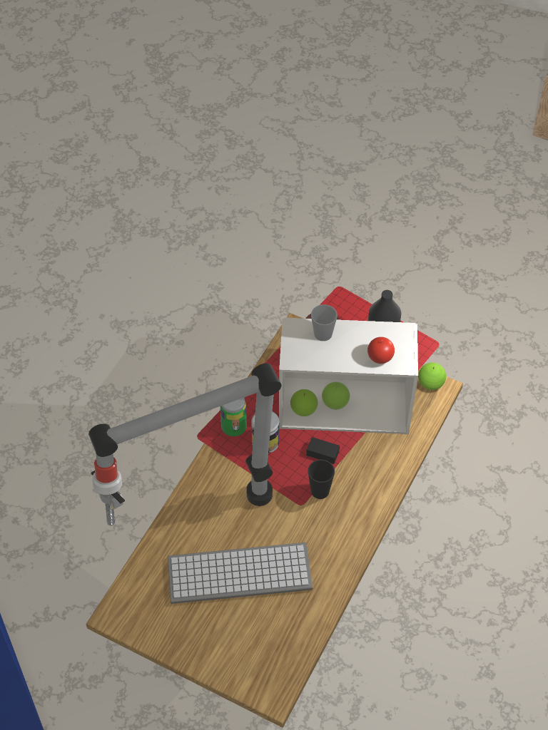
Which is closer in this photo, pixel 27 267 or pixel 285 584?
pixel 285 584

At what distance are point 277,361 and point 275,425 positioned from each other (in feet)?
1.030

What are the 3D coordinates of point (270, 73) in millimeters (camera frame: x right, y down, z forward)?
(-17, -1265, 5436)

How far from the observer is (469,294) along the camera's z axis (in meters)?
4.708

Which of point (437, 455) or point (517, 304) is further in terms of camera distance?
point (517, 304)

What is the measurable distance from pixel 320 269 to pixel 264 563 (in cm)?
182.9

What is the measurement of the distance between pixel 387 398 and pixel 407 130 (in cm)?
205.4

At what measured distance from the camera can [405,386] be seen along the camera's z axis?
3511 millimetres

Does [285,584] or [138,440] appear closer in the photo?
[285,584]

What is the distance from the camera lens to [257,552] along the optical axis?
320.6cm

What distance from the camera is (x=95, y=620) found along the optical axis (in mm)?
3114

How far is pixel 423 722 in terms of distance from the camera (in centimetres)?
374.0

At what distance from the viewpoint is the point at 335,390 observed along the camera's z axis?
134.89 inches

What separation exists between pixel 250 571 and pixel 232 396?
534 millimetres

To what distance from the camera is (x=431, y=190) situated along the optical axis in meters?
5.025

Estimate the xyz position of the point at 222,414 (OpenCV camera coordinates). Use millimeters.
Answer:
(-139, 133, 3367)

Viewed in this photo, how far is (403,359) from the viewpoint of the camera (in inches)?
127.67
